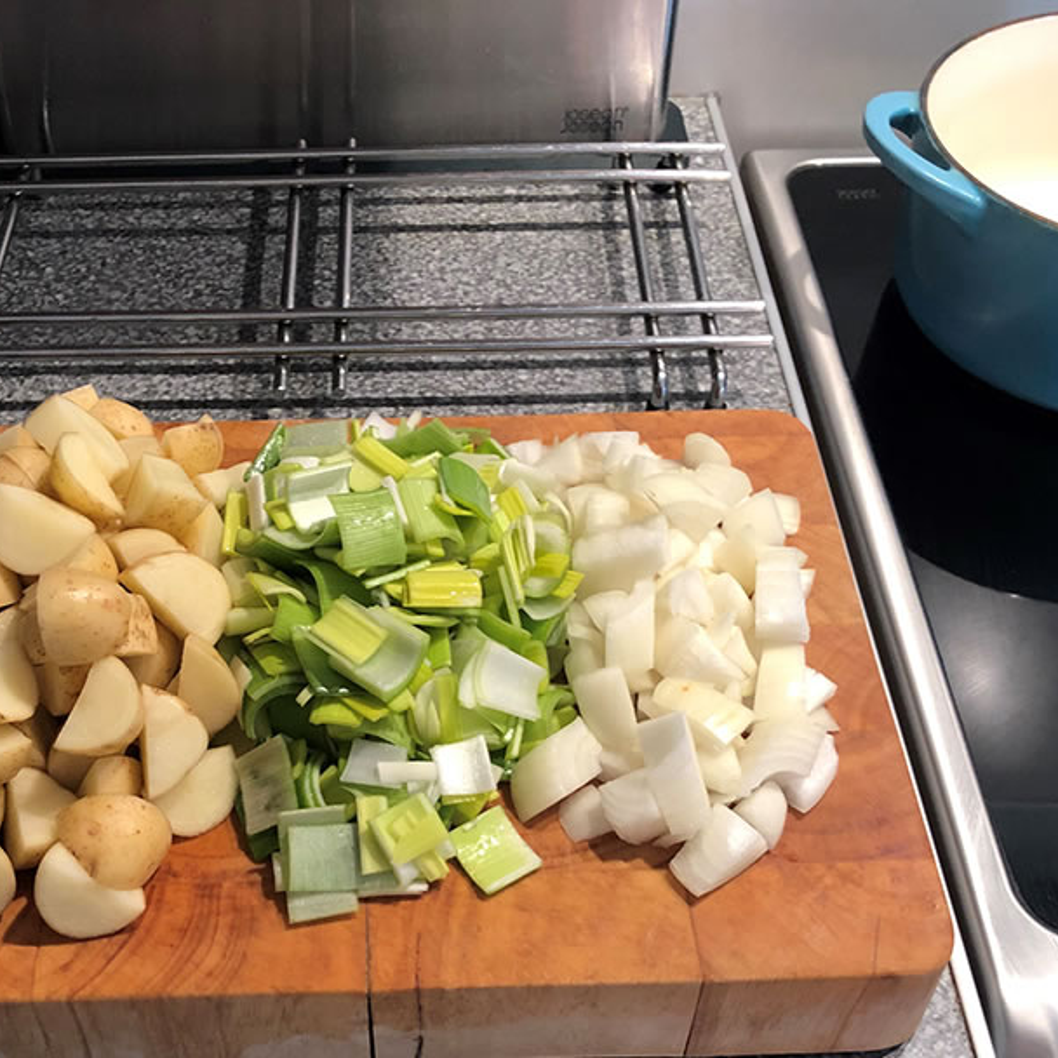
### Find which of the wire rack at x=298, y=315 and the chopped onion at x=674, y=773 lies farther from the camera.
the wire rack

### Between the chopped onion at x=674, y=773 and the wire rack at x=298, y=315, how far is it? Round it.
They're about 12 inches apart.

### I'm curious how long the chopped onion at x=674, y=773 is. Round it.
Best guess, 2 inches.

### How far is the pot handle from me, looking through this camera? Round it.
About 33 inches.

